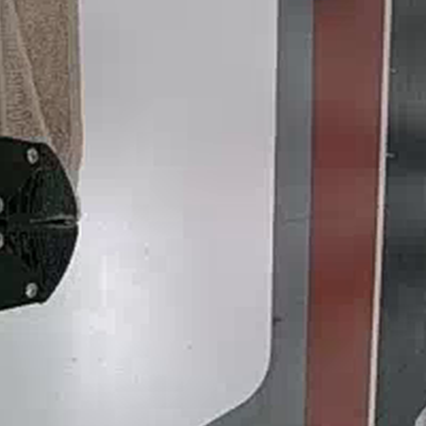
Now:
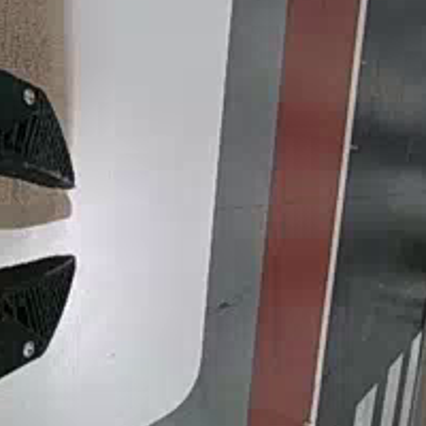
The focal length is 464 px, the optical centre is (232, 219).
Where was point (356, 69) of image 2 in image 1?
[386, 77]
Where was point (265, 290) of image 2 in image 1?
[312, 303]
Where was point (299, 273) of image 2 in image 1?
[345, 285]
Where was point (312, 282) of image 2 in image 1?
[358, 293]
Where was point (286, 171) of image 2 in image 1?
[324, 183]
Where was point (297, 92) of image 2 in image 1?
[329, 105]
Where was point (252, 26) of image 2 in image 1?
[281, 45]
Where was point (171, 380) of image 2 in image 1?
[247, 368]
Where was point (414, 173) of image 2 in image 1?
out of view
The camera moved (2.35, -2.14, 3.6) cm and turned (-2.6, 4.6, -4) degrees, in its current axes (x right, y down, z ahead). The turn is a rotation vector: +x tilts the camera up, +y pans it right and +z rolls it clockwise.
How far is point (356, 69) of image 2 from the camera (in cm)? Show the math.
In image 1: (386, 77)
Lens distortion: small
Without the rotation = (386, 77) rotated by (2.6, -4.6, 4) degrees = (358, 67)
Disparity in x = 358 − 356 = 2 px, too small to triangulate
Estimated depth ≈ 283.3 cm
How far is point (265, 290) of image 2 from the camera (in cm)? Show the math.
In image 1: (312, 303)
Lens distortion: small
Without the rotation = (312, 303) rotated by (2.6, -4.6, 4) degrees = (268, 285)
Disparity in y = 285 − 290 = -5 px, too small to triangulate
Estimated depth ≈ 229.9 cm
